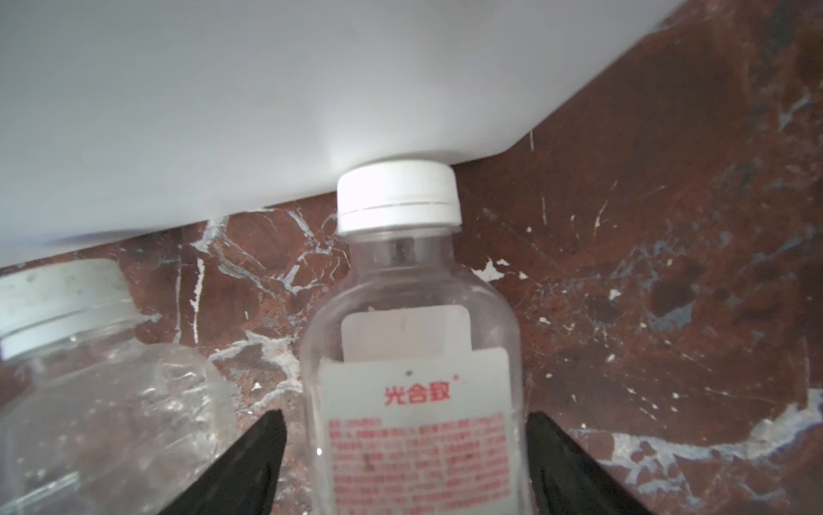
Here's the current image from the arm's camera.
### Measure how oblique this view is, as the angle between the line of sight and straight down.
3 deg

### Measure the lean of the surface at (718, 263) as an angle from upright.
90 deg

